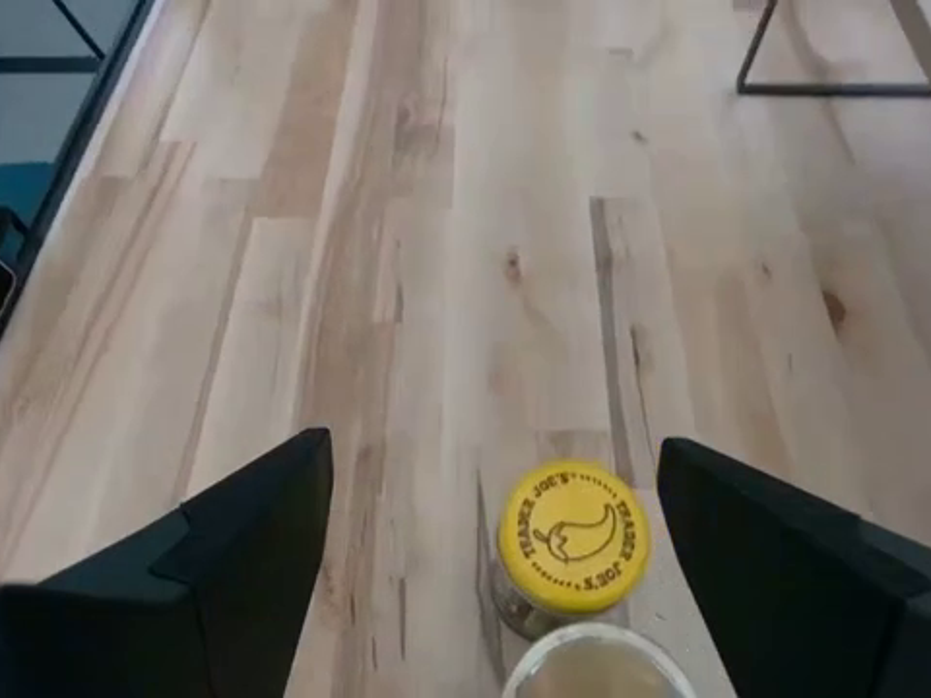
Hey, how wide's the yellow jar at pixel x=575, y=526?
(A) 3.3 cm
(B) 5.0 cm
(B) 5.0 cm

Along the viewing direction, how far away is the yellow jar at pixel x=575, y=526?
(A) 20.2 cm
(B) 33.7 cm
(A) 20.2 cm

